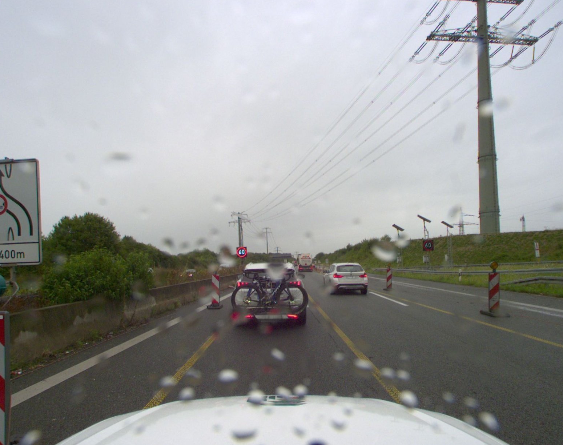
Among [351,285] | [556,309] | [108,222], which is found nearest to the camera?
[556,309]

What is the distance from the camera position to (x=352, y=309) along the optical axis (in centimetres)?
1122

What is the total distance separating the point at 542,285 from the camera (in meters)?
16.5

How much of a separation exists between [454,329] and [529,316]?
3194 millimetres

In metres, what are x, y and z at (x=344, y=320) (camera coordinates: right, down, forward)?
(1.60, 2.52, 8.96)

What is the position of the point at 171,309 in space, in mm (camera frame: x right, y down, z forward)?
(-3706, 2891, 11399)

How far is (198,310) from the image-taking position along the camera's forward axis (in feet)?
38.0

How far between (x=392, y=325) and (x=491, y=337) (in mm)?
2060

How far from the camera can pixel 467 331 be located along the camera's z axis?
24.3ft

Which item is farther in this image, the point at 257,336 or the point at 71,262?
the point at 71,262

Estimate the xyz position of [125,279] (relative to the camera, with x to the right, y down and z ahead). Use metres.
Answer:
(-3.93, 1.40, 8.58)

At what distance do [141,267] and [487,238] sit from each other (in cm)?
6643

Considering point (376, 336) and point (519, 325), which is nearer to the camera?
point (376, 336)

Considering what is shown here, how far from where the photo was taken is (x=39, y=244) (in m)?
6.68

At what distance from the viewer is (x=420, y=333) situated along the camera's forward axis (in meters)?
7.27

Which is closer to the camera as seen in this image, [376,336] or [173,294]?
[376,336]

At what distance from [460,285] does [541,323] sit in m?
14.0

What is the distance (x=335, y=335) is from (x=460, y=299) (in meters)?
8.52

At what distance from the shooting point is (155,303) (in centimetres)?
1067

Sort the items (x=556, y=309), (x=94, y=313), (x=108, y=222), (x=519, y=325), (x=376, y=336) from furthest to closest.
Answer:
1. (x=108, y=222)
2. (x=556, y=309)
3. (x=519, y=325)
4. (x=94, y=313)
5. (x=376, y=336)

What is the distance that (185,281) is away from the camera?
636 inches

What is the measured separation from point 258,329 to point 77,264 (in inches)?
181

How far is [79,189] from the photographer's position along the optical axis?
277 inches
